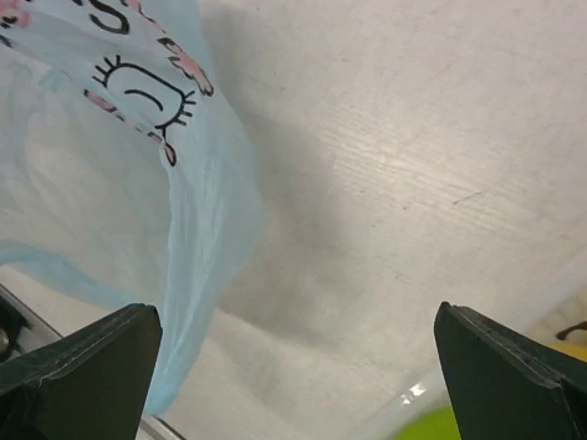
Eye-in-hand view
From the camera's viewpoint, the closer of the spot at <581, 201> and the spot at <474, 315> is the spot at <474, 315>.
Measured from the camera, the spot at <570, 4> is 0.34 metres away.
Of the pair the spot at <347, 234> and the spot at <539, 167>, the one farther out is the spot at <347, 234>.
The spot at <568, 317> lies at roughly 0.32 metres from the camera.
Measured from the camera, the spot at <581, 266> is 0.32 metres away.
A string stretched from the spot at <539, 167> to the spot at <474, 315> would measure 0.25 metres.
